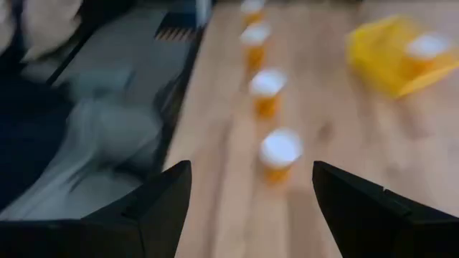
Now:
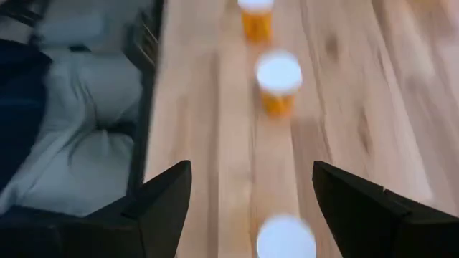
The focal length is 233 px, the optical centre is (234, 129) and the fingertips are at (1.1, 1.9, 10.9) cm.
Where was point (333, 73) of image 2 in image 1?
[323, 153]
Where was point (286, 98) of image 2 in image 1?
[284, 169]
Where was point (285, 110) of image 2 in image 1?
[282, 179]
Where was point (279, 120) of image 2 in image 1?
[275, 187]
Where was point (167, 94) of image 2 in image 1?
[180, 150]
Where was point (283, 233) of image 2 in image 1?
out of view
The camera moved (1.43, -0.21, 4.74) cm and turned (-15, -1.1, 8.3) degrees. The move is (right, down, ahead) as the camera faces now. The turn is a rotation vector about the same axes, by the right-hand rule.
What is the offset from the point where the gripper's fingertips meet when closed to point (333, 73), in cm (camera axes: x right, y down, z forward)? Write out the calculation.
Same point in image 1: (323, 153)
Lens distortion: small
Corrected for the turn = (323, 153) rotated by (15, 1.1, -8.3) degrees = (328, 78)
Disparity in x = 328 − 333 = -5 px, too small to triangulate
Estimated depth ≈ 29.8 cm
Right of the camera = (x − centre x) × depth ÷ focal length = (333 − 234) × 29.8 ÷ 233 = 12.7 cm
Down from the camera = (y − centre y) × depth ÷ focal length = (73 − 129) × 29.8 ÷ 233 = -7.2 cm
Offset = (right, down, depth) − fingertips = (12.7, -7.2, 29.8) − (1.1, 1.9, 10.9) = (11.6, -9.1, 18.9) cm
Between the fingers? no
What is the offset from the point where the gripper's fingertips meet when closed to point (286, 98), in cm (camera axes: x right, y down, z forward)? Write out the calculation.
Same point in image 1: (284, 169)
Lens distortion: small
Corrected for the turn = (284, 169) rotated by (15, 1.1, -8.3) degrees = (289, 100)
Disparity in x = 289 − 286 = 3 px, too small to triangulate
Estimated depth ≈ 25.3 cm
Right of the camera = (x − centre x) × depth ÷ focal length = (286 − 234) × 25.3 ÷ 233 = 5.6 cm
Down from the camera = (y − centre y) × depth ÷ focal length = (98 − 129) × 25.3 ÷ 233 = -3.4 cm
Offset = (right, down, depth) − fingertips = (5.6, -3.4, 25.3) − (1.1, 1.9, 10.9) = (4.5, -5.3, 14.4) cm
Between the fingers? no
